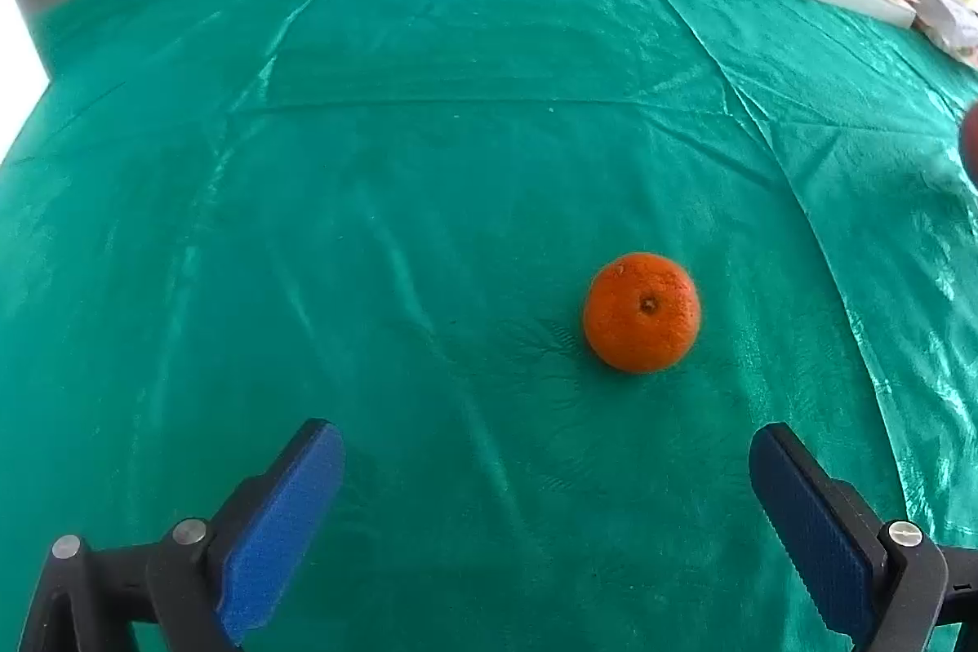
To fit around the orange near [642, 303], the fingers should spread 1.2 inches.
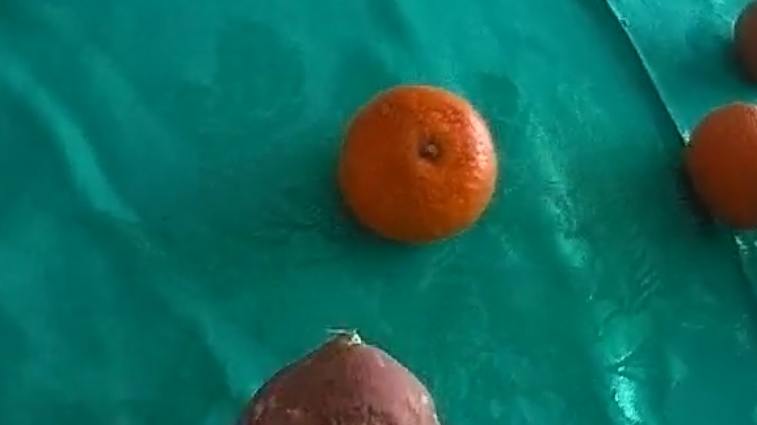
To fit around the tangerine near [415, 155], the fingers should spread 1.3 inches.
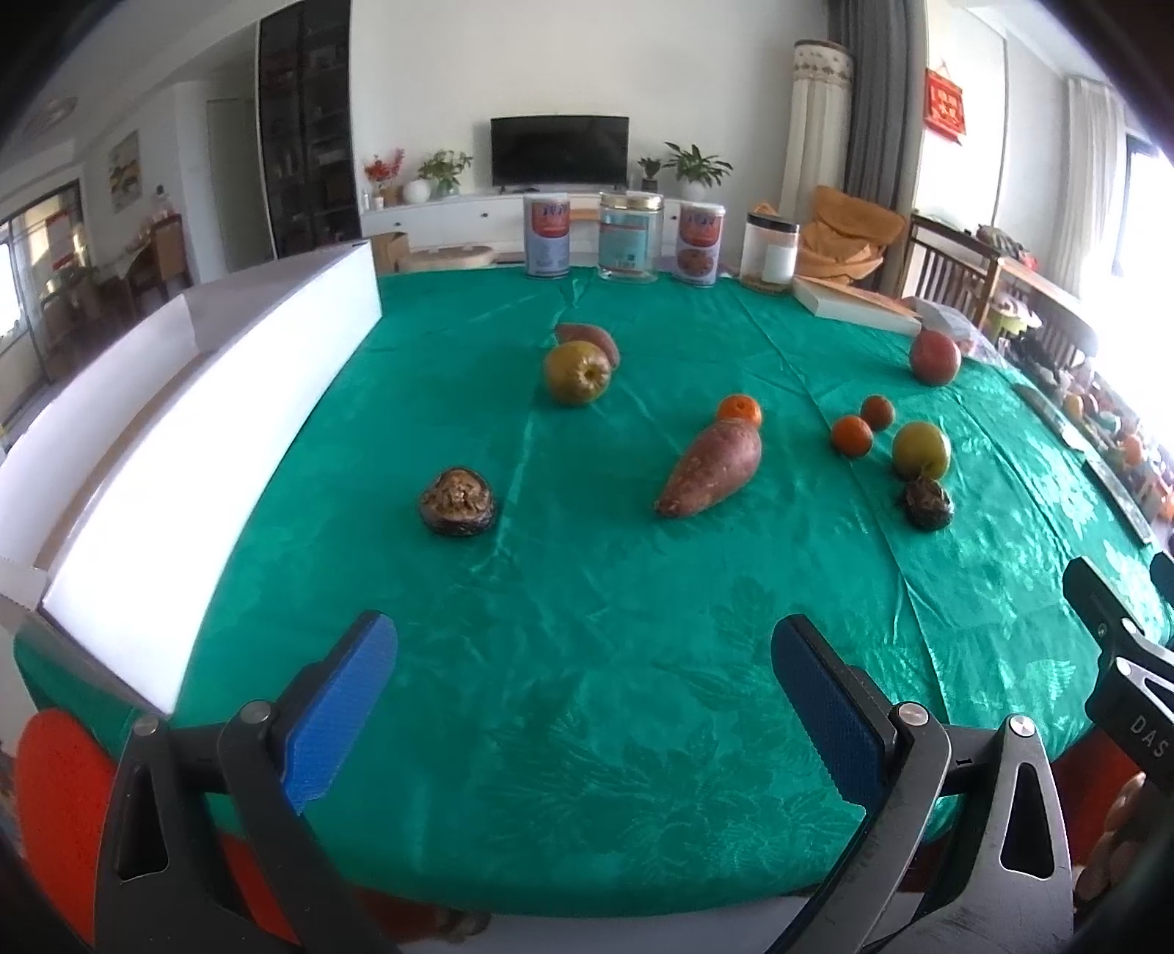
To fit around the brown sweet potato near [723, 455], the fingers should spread 1.4 inches.
